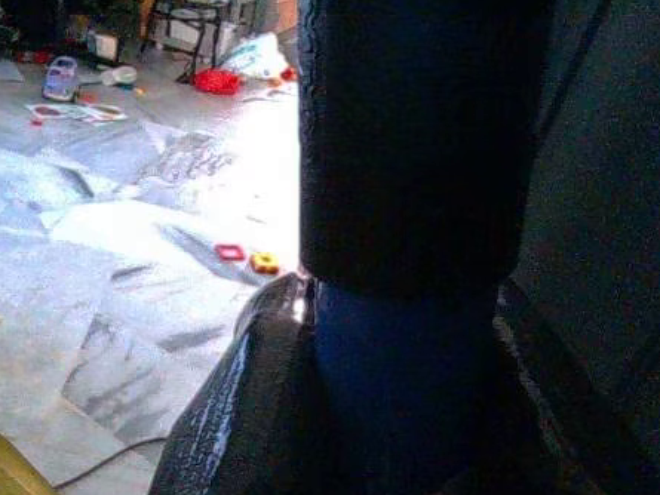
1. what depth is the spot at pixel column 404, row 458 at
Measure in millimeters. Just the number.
67
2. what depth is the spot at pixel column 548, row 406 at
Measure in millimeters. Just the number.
62
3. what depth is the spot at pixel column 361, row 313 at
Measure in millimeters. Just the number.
62
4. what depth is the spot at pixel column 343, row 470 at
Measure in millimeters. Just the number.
68
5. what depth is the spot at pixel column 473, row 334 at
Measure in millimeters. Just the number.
63
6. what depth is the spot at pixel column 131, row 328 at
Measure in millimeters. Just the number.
1162
